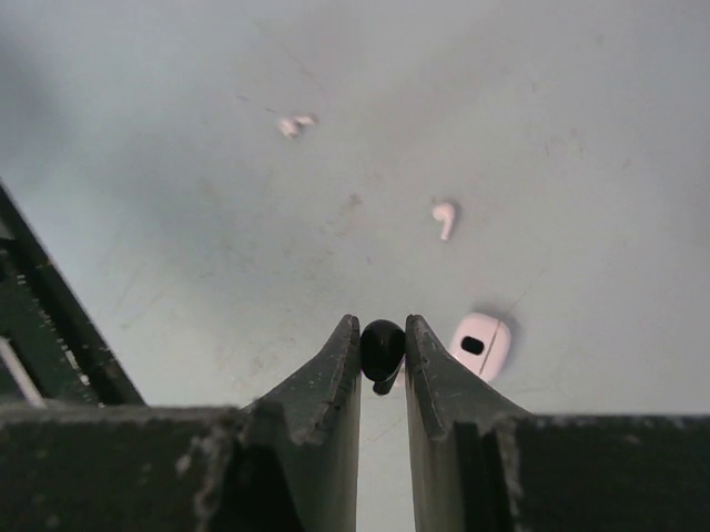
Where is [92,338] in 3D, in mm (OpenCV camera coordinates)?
(-251, 70, 473)

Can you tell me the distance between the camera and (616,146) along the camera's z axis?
0.40 m

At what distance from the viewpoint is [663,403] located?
0.36 metres

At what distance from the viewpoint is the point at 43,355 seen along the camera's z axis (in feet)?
1.56

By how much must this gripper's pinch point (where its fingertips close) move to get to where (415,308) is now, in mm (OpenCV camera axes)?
(44, 19, 263)

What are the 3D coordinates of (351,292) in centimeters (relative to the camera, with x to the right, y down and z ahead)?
(-0.3, 2.3, 42.5)

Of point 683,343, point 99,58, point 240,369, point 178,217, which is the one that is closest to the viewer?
point 683,343

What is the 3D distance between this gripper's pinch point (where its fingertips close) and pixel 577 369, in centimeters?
29.8

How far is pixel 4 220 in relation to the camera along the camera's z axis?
500 millimetres

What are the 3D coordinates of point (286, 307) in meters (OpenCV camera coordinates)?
(-0.060, 0.037, 0.435)

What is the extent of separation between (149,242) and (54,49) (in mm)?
239

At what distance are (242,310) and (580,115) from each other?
1.139 feet

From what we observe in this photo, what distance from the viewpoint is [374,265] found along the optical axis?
42.3 centimetres

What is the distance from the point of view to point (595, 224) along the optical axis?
0.39 metres

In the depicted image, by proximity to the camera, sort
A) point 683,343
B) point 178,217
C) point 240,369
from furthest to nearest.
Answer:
point 178,217, point 240,369, point 683,343

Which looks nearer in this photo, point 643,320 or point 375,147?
point 643,320

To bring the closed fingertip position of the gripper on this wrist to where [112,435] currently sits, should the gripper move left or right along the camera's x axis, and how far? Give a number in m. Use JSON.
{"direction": "left", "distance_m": 0.026}

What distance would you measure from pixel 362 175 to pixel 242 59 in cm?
17.1

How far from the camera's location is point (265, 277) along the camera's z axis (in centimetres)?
44.2

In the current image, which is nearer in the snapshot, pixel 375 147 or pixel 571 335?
pixel 571 335

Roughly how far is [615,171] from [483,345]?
188 mm

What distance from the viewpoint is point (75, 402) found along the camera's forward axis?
1.520 ft

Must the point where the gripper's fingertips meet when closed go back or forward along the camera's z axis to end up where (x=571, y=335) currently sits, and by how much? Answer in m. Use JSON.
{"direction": "forward", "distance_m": 0.236}

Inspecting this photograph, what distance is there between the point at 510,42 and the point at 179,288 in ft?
1.25

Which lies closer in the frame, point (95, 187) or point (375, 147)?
point (375, 147)

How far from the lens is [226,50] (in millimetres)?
476

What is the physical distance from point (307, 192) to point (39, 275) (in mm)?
282
